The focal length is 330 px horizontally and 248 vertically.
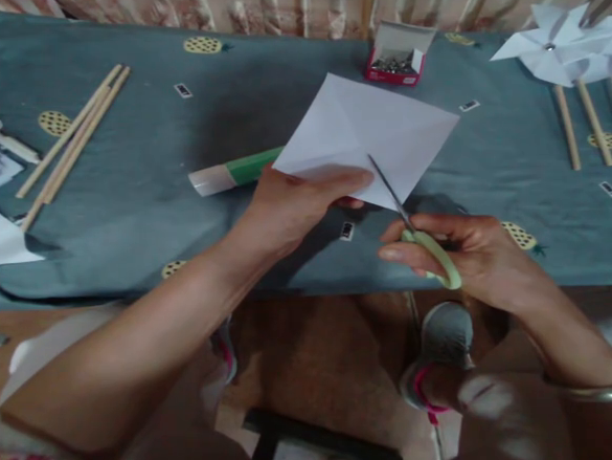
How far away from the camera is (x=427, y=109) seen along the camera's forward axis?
21.7 cm

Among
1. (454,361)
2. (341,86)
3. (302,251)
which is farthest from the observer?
(454,361)

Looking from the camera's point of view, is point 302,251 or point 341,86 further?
point 302,251

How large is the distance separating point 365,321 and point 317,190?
0.606 m

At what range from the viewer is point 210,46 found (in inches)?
12.90

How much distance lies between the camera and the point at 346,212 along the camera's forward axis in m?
0.303

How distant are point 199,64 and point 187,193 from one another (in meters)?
0.186

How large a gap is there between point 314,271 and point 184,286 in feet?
0.368

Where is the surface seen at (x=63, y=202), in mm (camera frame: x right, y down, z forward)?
(-213, -33, 306)

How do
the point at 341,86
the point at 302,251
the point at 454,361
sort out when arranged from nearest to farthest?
1. the point at 341,86
2. the point at 302,251
3. the point at 454,361

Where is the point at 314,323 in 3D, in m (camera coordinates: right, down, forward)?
(0.019, 0.250, 0.727)

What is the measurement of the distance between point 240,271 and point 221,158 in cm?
16.2

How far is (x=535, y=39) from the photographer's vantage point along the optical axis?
0.321 metres

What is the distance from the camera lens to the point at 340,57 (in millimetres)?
333

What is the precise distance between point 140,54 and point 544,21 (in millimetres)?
440

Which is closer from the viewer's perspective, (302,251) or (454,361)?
(302,251)

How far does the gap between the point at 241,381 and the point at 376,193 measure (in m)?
0.651

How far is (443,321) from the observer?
27.15 inches

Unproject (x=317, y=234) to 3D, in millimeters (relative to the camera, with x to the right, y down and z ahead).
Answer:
(10, 4, 303)

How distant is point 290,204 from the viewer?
0.207m

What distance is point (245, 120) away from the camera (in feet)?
1.053

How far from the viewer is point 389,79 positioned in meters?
0.320
